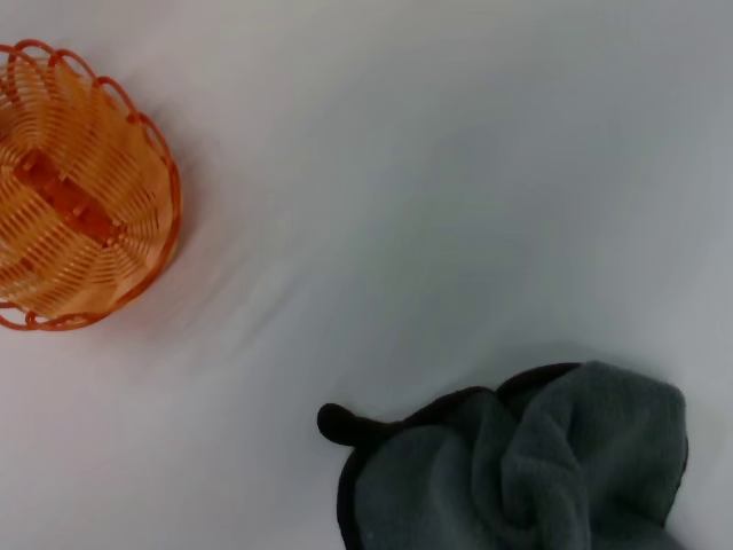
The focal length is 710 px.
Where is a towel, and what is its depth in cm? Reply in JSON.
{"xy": [566, 458], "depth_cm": 24.9}
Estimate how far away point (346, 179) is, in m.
0.332
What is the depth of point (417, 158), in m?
0.330
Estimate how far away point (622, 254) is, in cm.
32.4
